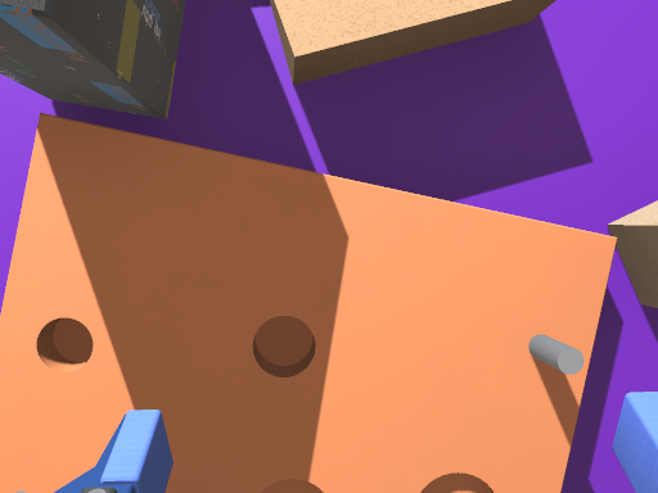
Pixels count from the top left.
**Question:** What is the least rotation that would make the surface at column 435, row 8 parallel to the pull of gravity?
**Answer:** about 53 degrees

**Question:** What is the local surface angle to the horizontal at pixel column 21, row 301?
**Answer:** about 0 degrees

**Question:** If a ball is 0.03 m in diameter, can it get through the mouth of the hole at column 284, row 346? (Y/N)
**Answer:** N

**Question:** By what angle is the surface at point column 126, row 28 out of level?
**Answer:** about 90 degrees

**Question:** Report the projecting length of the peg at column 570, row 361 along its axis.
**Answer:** about 0.02 m

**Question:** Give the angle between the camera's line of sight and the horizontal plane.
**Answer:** about 85 degrees

